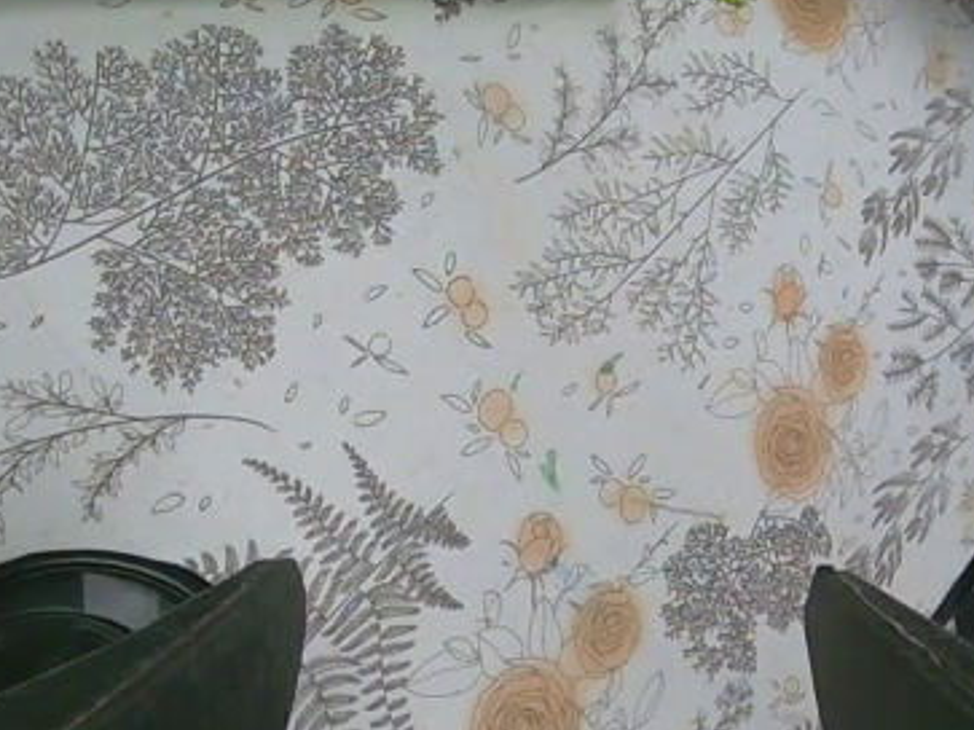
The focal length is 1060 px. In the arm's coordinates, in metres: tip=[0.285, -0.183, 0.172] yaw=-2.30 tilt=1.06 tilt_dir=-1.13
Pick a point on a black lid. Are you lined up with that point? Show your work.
Black lid: pixel (14, 621)
Spot straight below the gripper: (226, 555)
Offset right in the image ~ -0.050 m
Offset up in the image ~ -0.014 m
Image right, in the arm's axes = (cos(yaw), sin(yaw)) = (cos(-2.30), sin(-2.30)) = (-0.666, -0.746)
Image up, in the arm's axes = (-sin(yaw), cos(yaw)) = (0.746, -0.666)
Move = offset right * image right + offset up * image up = -0.050 * (-0.666, -0.746) + (-0.014) * (0.746, -0.666) = (0.023, 0.047) m
Target = tip + move = (0.285, -0.183) + (0.023, 0.047) = (0.308, -0.136) m
Distance to move = sqrt(0.023**2 + 0.047**2) = 0.052 m
Lined up (within 0.02 m)? 0.052 >= 0.02, so no
